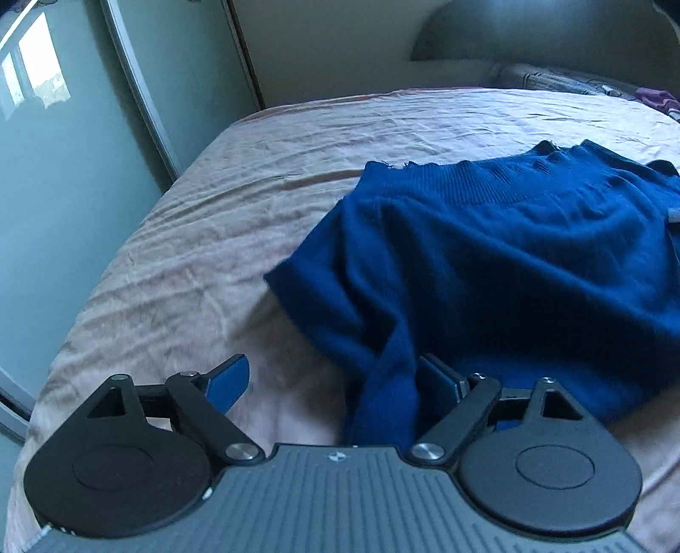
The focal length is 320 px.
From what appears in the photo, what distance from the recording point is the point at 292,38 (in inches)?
43.84

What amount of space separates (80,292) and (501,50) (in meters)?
1.76

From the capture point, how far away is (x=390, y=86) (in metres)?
1.24

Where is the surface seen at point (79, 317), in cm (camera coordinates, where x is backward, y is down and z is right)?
(-24.0, 3.3, -25.8)

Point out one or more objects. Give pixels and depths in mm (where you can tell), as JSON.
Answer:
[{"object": "mirrored wardrobe door", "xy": [63, 149]}, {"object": "dark blue knitted sweater", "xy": [488, 255], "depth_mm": 161}, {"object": "pinkish sheet", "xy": [254, 169], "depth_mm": 382}, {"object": "dark rounded headboard", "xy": [531, 33]}]

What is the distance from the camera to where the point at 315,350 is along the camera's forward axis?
0.18 metres

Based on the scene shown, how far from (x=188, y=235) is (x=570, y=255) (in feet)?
1.08

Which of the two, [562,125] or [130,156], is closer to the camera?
[562,125]

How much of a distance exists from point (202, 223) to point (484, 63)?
146.2 centimetres

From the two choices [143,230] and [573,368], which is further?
[143,230]

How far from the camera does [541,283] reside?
14.0 centimetres

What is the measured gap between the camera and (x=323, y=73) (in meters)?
1.24

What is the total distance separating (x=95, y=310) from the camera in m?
0.24

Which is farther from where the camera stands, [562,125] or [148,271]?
[562,125]

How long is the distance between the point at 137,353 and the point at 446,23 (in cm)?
155.3

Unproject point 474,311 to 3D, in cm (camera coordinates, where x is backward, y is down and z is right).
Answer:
(-15.7, 1.4, 7.4)

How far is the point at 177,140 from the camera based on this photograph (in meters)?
0.80

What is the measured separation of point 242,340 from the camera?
0.633ft
